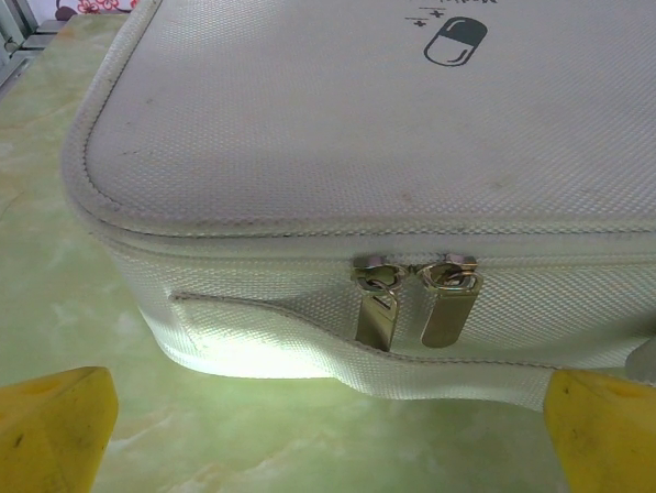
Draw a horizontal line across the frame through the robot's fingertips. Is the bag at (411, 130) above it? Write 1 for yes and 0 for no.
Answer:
1
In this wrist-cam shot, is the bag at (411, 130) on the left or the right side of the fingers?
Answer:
Right
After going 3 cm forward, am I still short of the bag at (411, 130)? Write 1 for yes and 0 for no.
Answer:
1
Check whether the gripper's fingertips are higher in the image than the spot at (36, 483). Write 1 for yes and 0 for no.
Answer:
1
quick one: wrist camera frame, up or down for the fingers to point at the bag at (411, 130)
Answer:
Up
